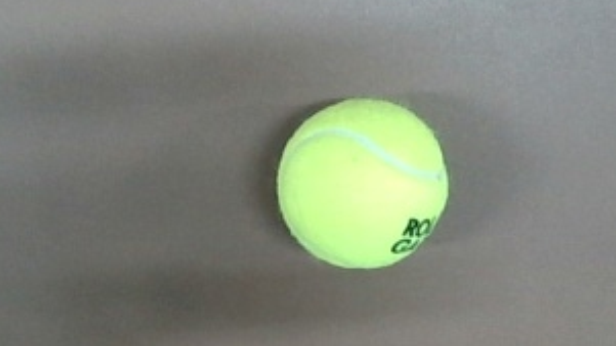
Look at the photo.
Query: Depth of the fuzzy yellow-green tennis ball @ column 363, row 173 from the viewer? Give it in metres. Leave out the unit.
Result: 0.297
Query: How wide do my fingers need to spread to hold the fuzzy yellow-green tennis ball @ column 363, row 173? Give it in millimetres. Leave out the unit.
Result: 66
